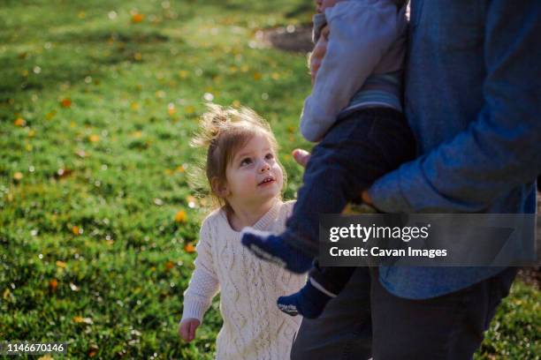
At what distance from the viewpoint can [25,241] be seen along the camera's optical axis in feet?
12.7

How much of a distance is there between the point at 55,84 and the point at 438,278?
6.42 meters

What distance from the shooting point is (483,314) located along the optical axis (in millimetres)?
1556

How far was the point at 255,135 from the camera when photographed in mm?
2350

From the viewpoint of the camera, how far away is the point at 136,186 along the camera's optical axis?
4.79 m

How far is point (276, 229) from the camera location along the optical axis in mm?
2354

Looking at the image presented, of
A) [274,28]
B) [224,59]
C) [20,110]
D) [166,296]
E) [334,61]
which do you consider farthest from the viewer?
[274,28]

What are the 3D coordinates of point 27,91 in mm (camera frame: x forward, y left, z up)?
(6688, 2688, 984)

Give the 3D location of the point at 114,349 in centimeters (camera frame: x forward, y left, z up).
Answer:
(299, 77, -84)

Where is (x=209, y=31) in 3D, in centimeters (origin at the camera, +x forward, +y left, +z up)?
(1055, 106, 260)

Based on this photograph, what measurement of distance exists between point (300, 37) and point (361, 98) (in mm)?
9275

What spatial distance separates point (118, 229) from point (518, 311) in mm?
2582

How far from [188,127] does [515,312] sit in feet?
12.0

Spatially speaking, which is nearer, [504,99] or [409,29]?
[504,99]

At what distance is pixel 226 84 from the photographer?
294 inches

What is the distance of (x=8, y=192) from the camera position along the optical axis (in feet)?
14.8

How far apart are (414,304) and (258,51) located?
314 inches

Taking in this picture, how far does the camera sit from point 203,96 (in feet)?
23.0

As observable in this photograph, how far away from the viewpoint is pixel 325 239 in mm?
1633

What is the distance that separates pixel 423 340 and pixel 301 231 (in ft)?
1.37

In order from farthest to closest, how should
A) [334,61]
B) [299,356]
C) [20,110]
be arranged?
[20,110] > [299,356] > [334,61]

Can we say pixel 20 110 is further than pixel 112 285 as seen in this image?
Yes

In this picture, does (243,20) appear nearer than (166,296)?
No
